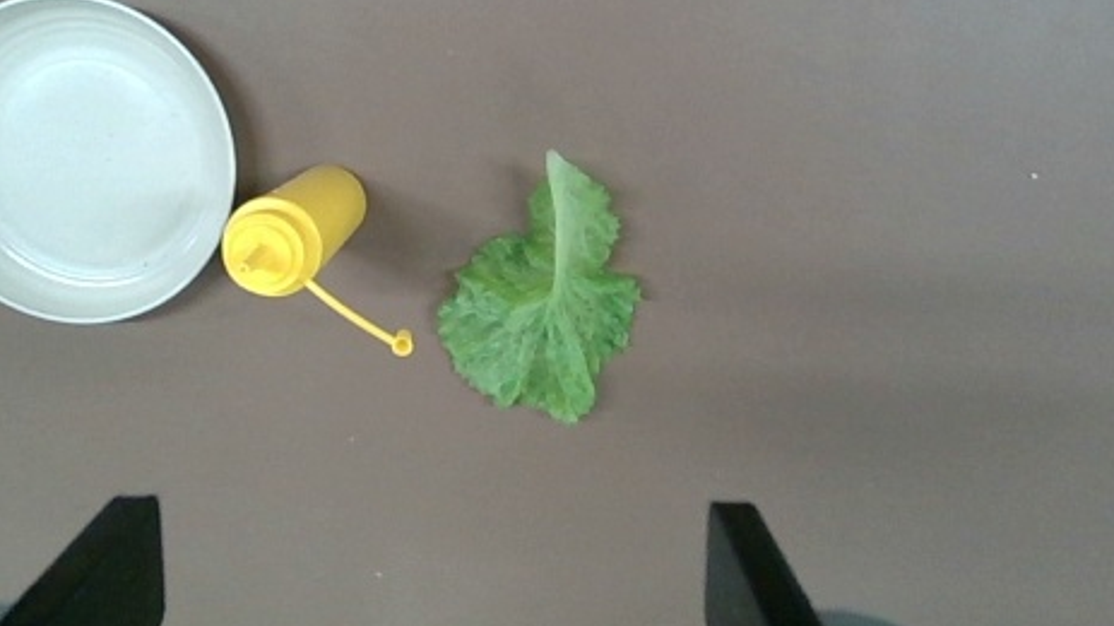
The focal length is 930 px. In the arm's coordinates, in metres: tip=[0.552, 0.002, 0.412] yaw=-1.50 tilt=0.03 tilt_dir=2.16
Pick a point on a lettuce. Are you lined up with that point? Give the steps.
Lettuce: pixel (549, 302)
Going straight down, the gripper lands at: (497, 194)
Offset right in the image ≈ 0.031 m
Offset up in the image ≈ -0.062 m
Image right, in the arm's axes = (cos(yaw), sin(yaw)) = (cos(-1.50), sin(-1.50)) = (0.071, -0.997)
Image up, in the arm's axes = (-sin(yaw), cos(yaw)) = (0.997, 0.071)
Move = offset right * image right + offset up * image up = 0.031 * (0.071, -0.997) + (-0.062) * (0.997, 0.071) = (-0.060, -0.035) m
Target = tip + move = (0.552, 0.002) + (-0.060, -0.035) = (0.492, -0.033) m
Length of the move = sqrt((-0.060)^2 + (-0.035)^2) = 0.069 m
Lined up (within 0.02 m)? 0.069 >= 0.02, so no
